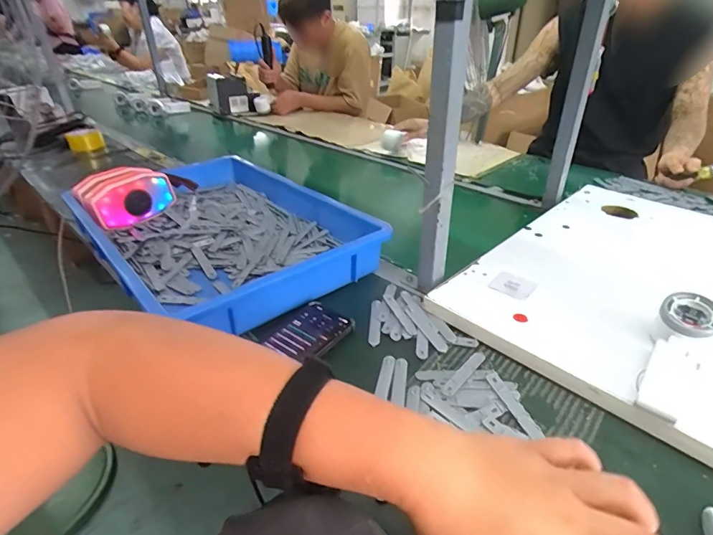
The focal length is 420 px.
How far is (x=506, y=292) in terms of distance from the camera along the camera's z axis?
1.973 ft

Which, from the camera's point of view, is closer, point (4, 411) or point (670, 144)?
point (4, 411)

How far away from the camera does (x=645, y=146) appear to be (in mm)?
1265

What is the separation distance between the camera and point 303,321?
1.897 ft

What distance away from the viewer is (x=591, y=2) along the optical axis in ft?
2.31

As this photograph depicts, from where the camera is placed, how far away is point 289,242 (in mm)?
752

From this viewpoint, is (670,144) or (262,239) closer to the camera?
(262,239)

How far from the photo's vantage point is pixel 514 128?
7.848ft

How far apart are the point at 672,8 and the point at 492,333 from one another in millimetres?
1058

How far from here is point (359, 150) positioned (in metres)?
1.30

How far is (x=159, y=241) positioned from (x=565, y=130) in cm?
79.6

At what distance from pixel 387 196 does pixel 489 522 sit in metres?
1.67

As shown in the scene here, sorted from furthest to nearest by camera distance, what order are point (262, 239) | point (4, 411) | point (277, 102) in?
point (277, 102)
point (262, 239)
point (4, 411)

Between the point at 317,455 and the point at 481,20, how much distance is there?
5.994 feet

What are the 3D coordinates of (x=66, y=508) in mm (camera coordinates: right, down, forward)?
(-786, 652, 1140)

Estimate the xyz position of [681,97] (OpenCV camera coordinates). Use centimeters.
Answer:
(88.0, -46.0, 114.2)

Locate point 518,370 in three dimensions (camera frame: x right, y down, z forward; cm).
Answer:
(19.8, 12.6, 51.5)

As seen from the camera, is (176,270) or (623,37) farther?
(623,37)

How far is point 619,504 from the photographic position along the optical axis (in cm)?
25.2

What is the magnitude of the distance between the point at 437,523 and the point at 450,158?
419 millimetres

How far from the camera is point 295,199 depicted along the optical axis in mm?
836

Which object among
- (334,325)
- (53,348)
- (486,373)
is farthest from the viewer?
(334,325)

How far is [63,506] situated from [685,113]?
1995 millimetres
